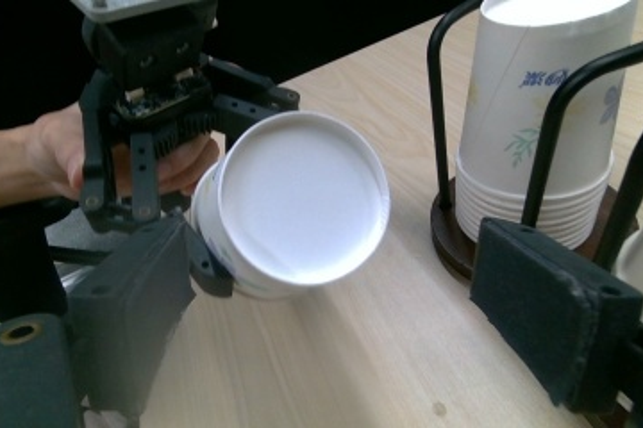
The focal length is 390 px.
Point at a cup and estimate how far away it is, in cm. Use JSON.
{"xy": [292, 200], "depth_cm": 11.8}
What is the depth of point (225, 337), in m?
0.245
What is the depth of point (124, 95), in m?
0.188
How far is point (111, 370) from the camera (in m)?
0.064
